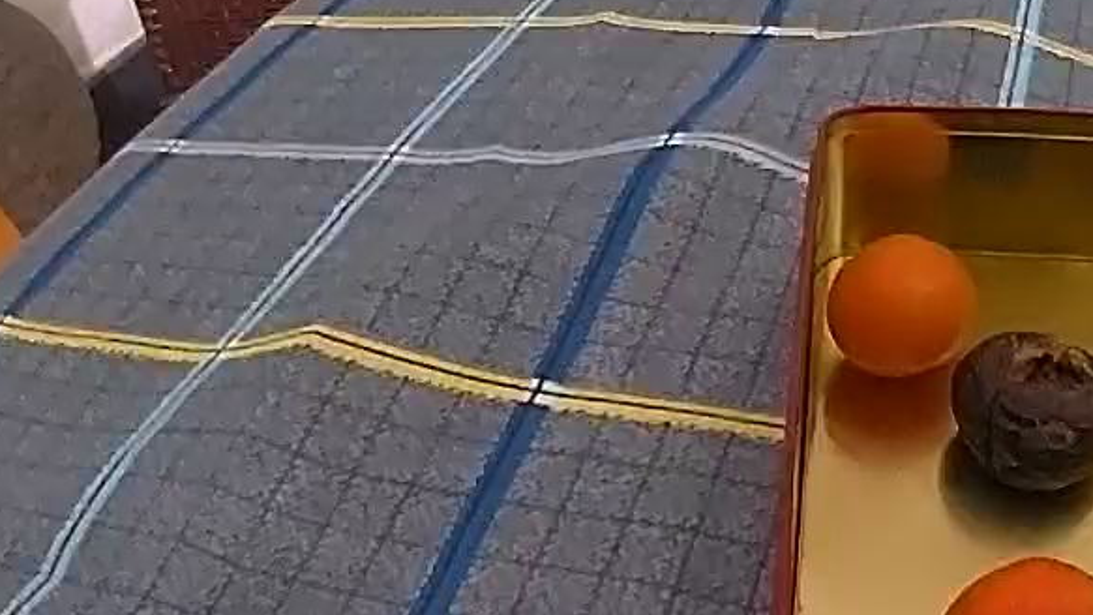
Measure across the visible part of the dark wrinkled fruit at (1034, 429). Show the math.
Real size ≈ 3.8 cm
Opposite edges: (1034, 332), (1034, 501)
Size in pixels = 501 - 332 = 169 px
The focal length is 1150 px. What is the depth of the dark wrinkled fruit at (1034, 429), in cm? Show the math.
Depth = focal length × real size / size in pixels = 1150 × 3.8 / 169 = 25.9 cm
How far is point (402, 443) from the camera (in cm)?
28.6
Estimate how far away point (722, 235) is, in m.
0.329
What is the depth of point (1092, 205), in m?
0.294
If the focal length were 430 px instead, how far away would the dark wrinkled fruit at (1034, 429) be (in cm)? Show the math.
Depth = focal length × real size / size in pixels = 430 × 3.8 / 169 = 9.7 cm
